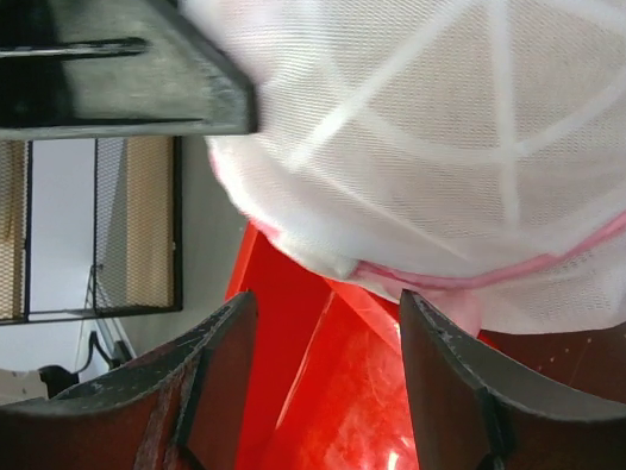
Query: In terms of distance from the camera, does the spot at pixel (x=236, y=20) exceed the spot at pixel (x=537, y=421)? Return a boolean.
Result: True
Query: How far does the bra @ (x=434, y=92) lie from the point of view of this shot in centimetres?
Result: 11.9 cm.
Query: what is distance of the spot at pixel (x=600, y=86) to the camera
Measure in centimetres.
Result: 11.0 cm.
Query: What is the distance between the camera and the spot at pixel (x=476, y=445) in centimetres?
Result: 7.0 cm.
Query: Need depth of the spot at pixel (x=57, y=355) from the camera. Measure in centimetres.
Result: 91.7 cm.
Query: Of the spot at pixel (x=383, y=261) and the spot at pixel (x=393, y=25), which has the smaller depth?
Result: The spot at pixel (x=393, y=25).
